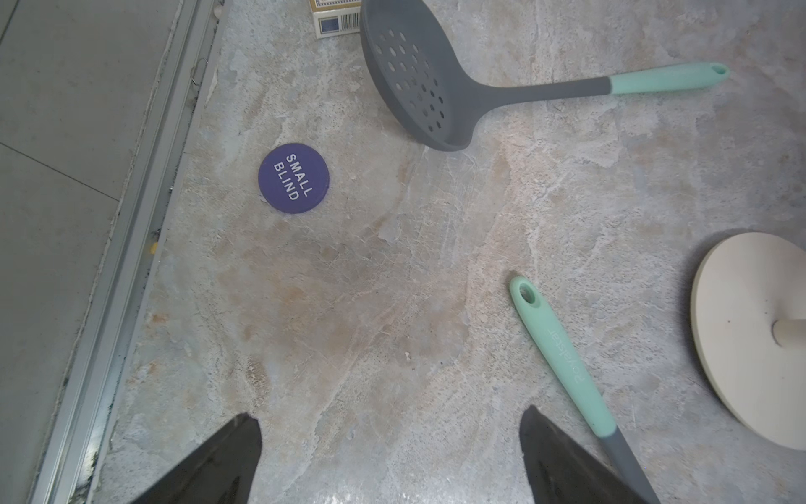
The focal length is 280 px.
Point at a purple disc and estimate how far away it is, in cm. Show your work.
Position in the image: (292, 174)
Edges: (269, 153), (318, 203)
Apparent size = sqrt((318 - 269)**2 + (203 - 153)**2) = 70 px
Physical size ~ 4.8 cm
Distance = focal length * physical size / apparent size = 280 * 4.8 / 70 = 19.2 cm
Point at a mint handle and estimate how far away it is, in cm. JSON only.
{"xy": [689, 76], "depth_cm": 22.8}
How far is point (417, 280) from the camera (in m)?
0.190
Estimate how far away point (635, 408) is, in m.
0.189
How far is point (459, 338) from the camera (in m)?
0.186
